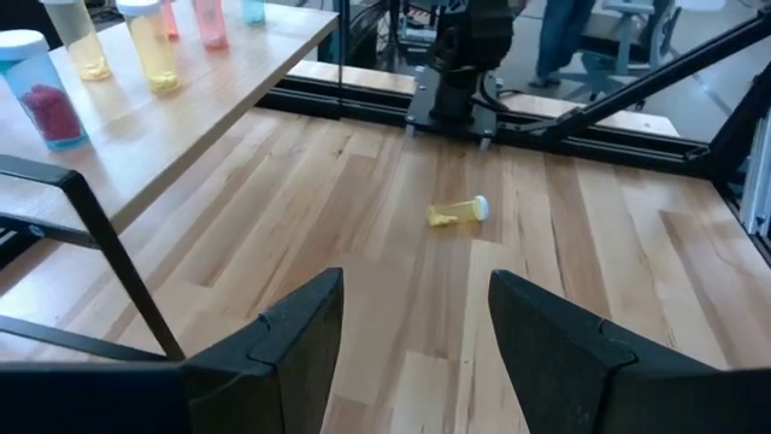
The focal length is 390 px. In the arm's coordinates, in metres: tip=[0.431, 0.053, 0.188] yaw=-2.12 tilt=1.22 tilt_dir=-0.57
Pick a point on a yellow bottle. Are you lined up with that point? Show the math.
Yellow bottle: at (472, 210)
Spot straight below the gripper: below the picture
Gap right in the picture ≈ 0.090 m
Gap up in the picture ≈ 0.253 m
Picture right, in the arm's axes = (cos(yaw), sin(yaw)) = (cos(-2.12), sin(-2.12)) = (-0.522, -0.853)
Picture up, in the arm's axes = (-sin(yaw), cos(yaw)) = (0.853, -0.522)
Move = gap right × picture right + gap up × picture up = 0.090 × (-0.522, -0.853) + 0.253 × (0.853, -0.522) = (0.169, -0.209) m
Target = tip + move = (0.431, 0.053) + (0.169, -0.209) = (0.600, -0.156) m
Length of the move = √(0.169² + (-0.209)²) = 0.269 m
Lined up (within 0.02 m)? 0.269 ≥ 0.02, so no
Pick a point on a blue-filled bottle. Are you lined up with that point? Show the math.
Blue-filled bottle: at (249, 19)
Spot straight below the gripper: below the picture
Gap right in the picture ≈ -0.157 m
Gap up in the picture ≈ 0.385 m
Picture right, in the arm's axes = (cos(yaw), sin(yaw)) = (cos(-2.12), sin(-2.12)) = (-0.522, -0.853)
Picture up, in the arm's axes = (-sin(yaw), cos(yaw)) = (0.853, -0.522)
Move = gap right × picture right + gap up × picture up = -0.157 × (-0.522, -0.853) + 0.385 × (0.853, -0.522) = (0.410, -0.067) m
Target = tip + move = (0.431, 0.053) + (0.410, -0.067) = (0.841, -0.014) m
Length of the move = √(0.410² + (-0.067)²) = 0.415 m
Lined up (within 0.02 m)? 0.415 ≥ 0.02, so no
